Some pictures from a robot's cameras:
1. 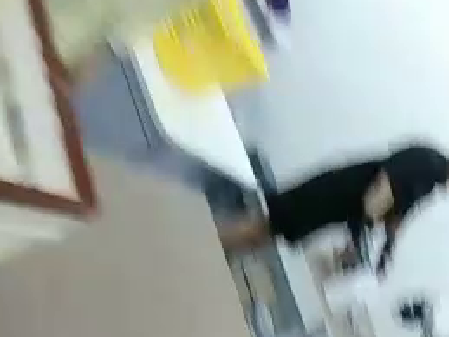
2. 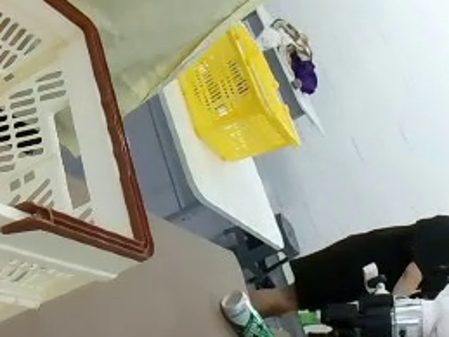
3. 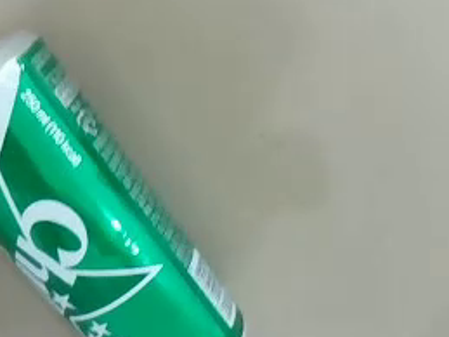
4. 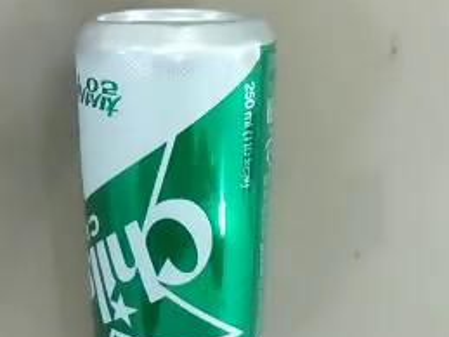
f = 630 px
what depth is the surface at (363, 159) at 0.7 feet
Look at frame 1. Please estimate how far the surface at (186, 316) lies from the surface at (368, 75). 11.7 feet
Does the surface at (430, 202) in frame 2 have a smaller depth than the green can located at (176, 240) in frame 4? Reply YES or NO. NO
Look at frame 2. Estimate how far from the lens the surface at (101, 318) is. 2.5 feet
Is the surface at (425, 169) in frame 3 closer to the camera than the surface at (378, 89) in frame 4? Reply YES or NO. NO
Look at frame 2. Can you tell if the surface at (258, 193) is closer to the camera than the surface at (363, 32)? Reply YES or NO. YES
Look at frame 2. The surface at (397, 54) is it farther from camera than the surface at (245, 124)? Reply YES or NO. YES
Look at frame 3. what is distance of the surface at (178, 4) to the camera 0.7 feet
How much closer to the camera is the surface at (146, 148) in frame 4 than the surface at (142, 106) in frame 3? 0.3 feet
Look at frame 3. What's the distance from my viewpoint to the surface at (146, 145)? 0.8 feet
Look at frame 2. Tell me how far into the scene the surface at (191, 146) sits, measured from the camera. 4.9 feet
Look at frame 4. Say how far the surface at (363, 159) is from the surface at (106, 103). 0.3 feet
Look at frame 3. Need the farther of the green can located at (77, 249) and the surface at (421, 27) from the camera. The surface at (421, 27)
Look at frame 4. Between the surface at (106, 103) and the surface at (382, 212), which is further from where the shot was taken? The surface at (382, 212)
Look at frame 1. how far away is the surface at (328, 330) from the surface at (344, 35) 8.4 feet
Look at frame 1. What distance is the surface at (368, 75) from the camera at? 14.0 feet
